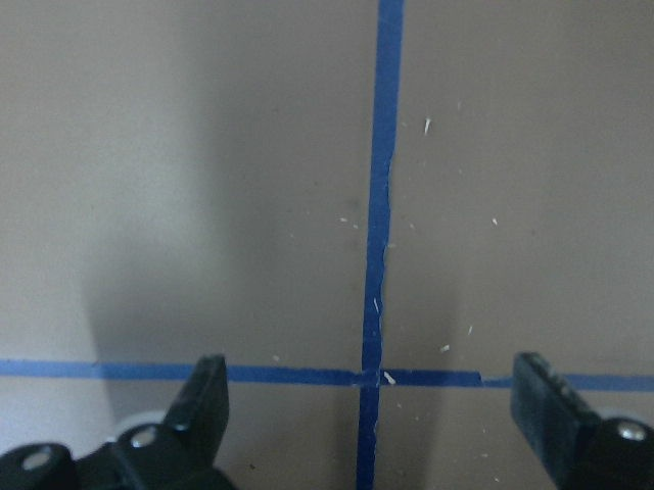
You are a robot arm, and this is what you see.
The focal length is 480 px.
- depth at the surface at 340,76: 19.7 centimeters.
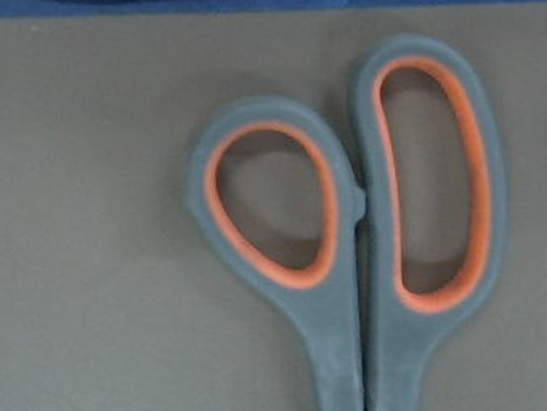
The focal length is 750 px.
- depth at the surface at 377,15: 18.6 centimeters.
